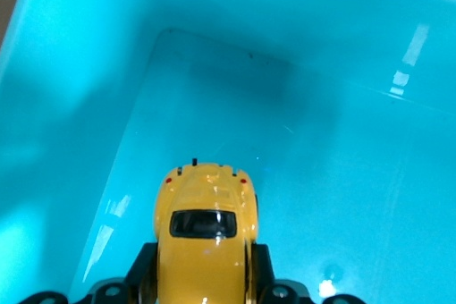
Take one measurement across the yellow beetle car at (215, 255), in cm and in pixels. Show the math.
Real size ≈ 3.8 cm
Edge pixels: (158, 255), (250, 255)
Size in pixels = 250 - 158 = 92 px
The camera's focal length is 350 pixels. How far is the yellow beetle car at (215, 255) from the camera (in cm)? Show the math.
Distance from the camera = focal length × real size / size in pixels = 350 × 3.8 / 92 = 14.5 cm
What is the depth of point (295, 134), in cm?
20.7
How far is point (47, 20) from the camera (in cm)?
13.3
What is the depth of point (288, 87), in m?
0.209
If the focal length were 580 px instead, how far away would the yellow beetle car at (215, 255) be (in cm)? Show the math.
Distance from the camera = focal length × real size / size in pixels = 580 × 3.8 / 92 = 24.0 cm
